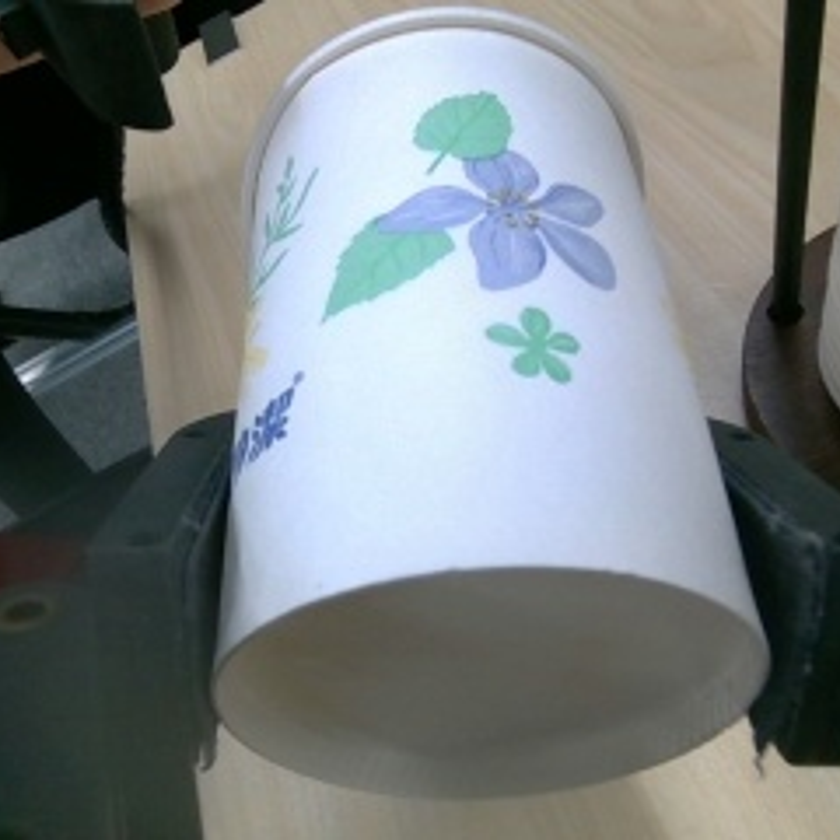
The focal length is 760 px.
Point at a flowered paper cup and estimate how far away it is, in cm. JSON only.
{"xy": [491, 638], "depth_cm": 5.9}
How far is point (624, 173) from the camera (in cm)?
8.6
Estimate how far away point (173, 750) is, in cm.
5.9
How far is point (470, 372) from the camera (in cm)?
6.0
